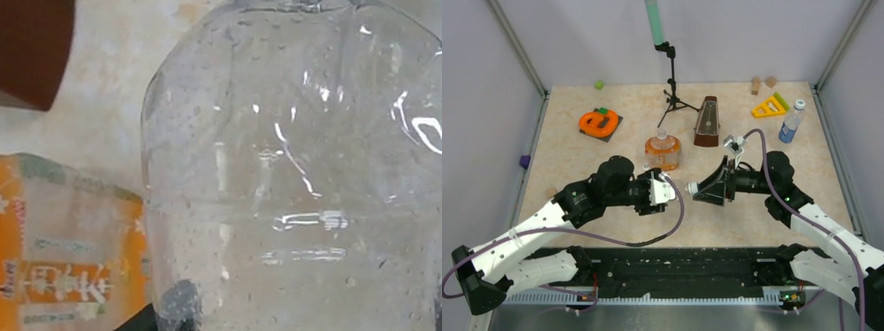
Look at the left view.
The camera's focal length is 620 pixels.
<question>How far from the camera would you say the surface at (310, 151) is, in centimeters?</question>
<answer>approximately 9.2 centimeters</answer>
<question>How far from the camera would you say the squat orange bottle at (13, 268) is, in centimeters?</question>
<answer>approximately 30.1 centimeters</answer>
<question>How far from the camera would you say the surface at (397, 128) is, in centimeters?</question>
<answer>approximately 9.4 centimeters</answer>
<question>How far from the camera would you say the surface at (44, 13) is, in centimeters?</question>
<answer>approximately 46.3 centimeters</answer>
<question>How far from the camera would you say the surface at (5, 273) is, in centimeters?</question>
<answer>approximately 29.5 centimeters</answer>
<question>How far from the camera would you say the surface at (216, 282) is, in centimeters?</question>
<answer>approximately 9.5 centimeters</answer>
